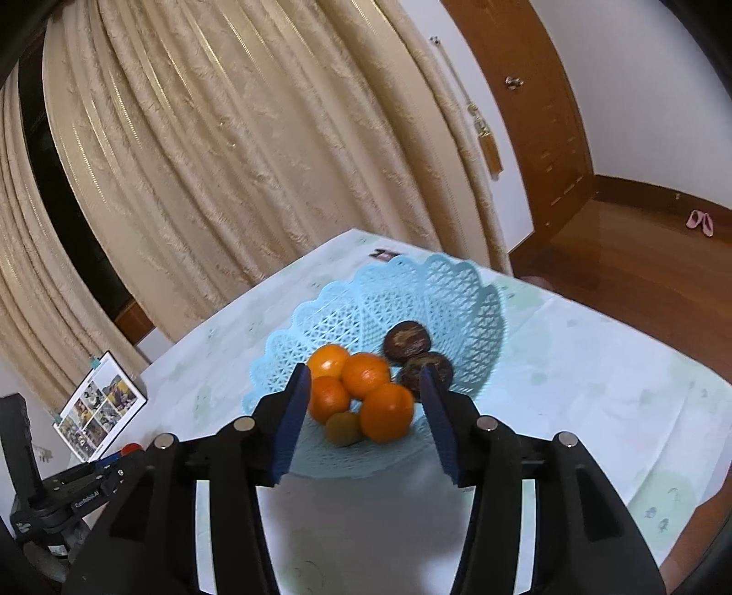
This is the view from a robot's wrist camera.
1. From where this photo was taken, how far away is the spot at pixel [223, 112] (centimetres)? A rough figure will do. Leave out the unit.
54
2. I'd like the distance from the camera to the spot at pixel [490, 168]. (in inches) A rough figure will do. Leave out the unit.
42
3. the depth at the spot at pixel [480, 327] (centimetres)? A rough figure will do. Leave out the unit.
19
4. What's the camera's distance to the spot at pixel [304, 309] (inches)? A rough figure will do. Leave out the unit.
11
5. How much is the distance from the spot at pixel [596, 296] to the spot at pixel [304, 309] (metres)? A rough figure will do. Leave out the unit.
1.36
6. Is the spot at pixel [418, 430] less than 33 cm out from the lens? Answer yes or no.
Yes.
